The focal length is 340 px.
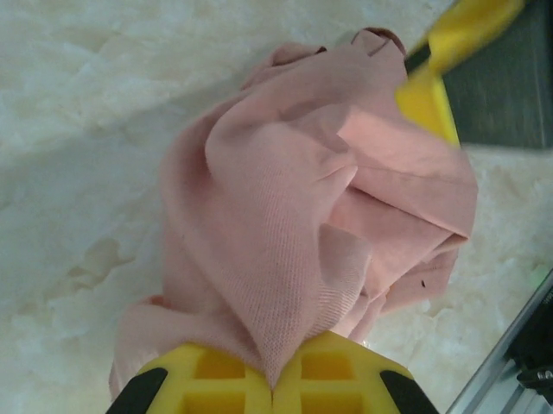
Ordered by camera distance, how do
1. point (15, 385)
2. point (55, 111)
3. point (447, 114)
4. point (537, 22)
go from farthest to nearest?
point (55, 111) > point (15, 385) > point (447, 114) > point (537, 22)

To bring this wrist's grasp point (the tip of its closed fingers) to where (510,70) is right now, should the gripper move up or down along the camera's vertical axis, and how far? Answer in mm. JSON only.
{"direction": "up", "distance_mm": 85}

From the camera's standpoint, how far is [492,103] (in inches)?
5.22

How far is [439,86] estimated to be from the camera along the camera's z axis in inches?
5.43

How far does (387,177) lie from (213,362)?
0.767 ft

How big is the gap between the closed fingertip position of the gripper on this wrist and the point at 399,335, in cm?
25.7

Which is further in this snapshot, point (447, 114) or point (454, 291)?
point (454, 291)

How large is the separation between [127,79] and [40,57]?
6.8 cm

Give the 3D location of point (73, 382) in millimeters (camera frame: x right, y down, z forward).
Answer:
(-132, 116, 225)

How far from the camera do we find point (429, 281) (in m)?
0.33

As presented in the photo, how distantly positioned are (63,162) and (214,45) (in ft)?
0.59

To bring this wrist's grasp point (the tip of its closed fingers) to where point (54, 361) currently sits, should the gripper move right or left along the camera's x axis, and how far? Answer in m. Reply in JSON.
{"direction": "left", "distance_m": 0.146}

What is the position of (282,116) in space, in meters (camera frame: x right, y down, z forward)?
(0.008, -0.067, 0.243)

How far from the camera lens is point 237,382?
0.202 ft

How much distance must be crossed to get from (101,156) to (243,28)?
19.7cm

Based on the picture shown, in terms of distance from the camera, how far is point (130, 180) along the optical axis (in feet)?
0.90

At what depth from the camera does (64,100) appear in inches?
10.81

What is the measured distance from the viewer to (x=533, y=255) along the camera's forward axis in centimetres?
38.9

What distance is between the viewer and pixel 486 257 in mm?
365

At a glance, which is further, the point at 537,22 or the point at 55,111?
the point at 55,111

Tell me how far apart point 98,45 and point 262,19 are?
0.550 feet

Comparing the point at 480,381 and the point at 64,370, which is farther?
the point at 480,381

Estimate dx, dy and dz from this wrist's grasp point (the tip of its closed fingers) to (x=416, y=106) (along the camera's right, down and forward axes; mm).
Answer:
(67, -83, 64)

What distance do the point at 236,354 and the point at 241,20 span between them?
1.194 ft

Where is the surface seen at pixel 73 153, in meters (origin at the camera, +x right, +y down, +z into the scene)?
(-0.155, -0.045, 0.266)

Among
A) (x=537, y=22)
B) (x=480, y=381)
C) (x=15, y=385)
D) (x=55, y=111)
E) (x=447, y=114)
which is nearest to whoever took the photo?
(x=537, y=22)

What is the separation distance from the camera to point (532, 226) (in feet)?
1.32
